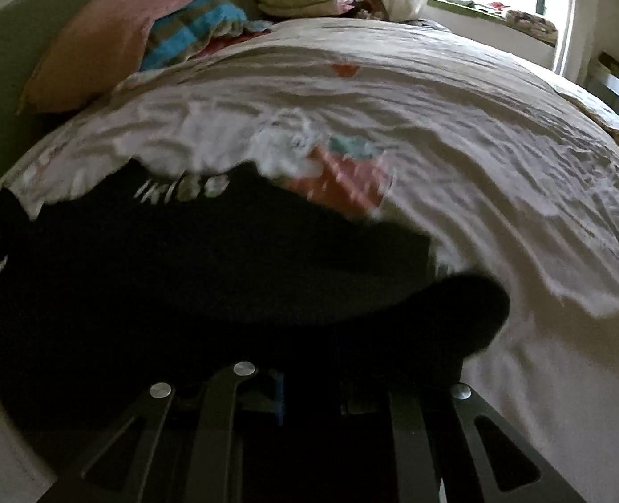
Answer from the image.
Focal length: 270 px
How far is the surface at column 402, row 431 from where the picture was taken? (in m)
Its depth is about 0.054 m.

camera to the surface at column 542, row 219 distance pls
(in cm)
I'd say 16.1 cm.

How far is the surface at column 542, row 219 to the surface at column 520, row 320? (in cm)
9.7 cm or so.

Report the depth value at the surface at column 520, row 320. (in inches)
The camera is 5.0 in from the surface at column 520, row 320.

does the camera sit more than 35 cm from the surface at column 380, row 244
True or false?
false

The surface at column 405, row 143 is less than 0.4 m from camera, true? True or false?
true

